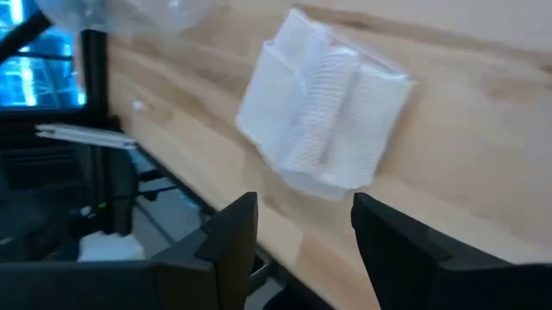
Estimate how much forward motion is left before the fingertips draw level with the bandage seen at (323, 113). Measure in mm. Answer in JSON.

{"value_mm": 67}

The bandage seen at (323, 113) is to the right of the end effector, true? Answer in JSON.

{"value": true}

